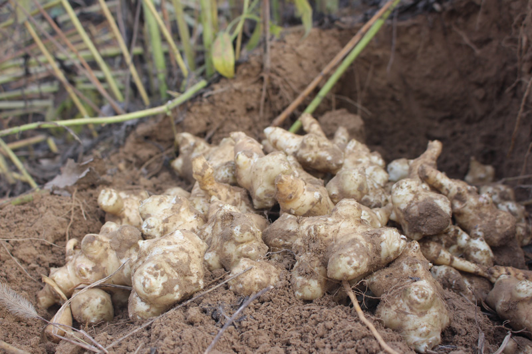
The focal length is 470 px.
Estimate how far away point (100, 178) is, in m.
0.510
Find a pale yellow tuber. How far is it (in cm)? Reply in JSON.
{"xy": [341, 248], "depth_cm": 35.9}
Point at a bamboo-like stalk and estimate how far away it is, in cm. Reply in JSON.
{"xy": [56, 69], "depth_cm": 62.9}
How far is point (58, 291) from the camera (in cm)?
40.4
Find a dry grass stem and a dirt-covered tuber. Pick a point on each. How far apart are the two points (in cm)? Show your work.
Dry grass stem: pixel (175, 308), depth ≈ 35.6 cm
Dirt-covered tuber: pixel (410, 299), depth ≈ 34.3 cm
Gap across the image ≈ 17.4 cm
Depth gap = 35.6 - 34.3 = 1.3 cm
Total distance = √(gap across the image² + depth gap²) = √(17.4² + 1.3²) = 17.4 cm
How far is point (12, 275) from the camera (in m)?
0.413
